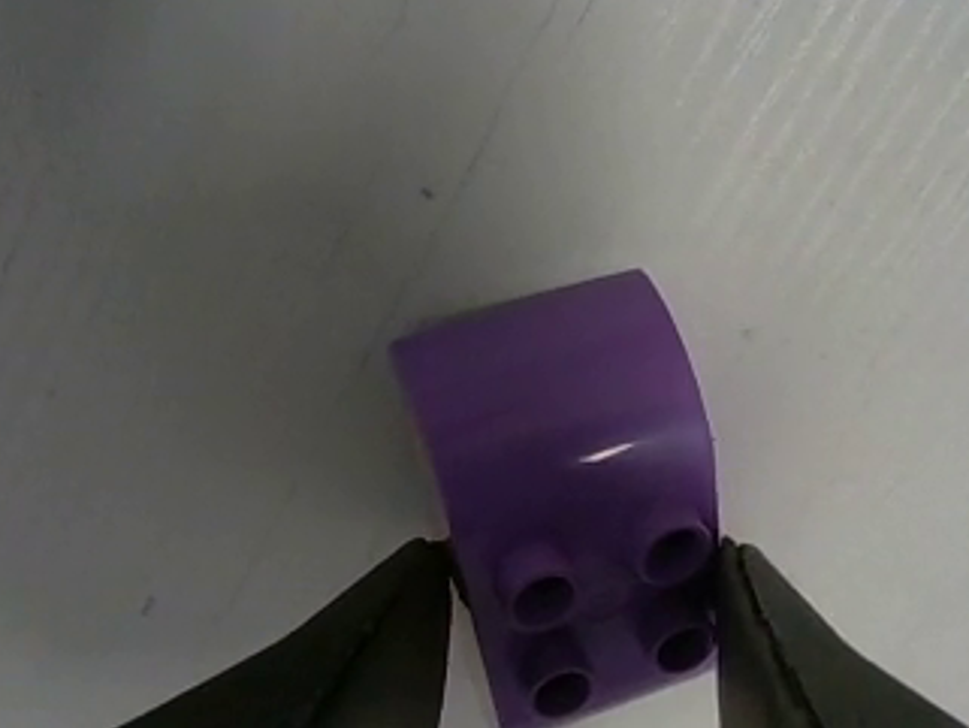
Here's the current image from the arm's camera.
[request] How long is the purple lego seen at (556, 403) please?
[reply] 0.051 m
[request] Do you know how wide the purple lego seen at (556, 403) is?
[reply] 0.030 m
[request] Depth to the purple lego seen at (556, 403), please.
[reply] 0.129 m
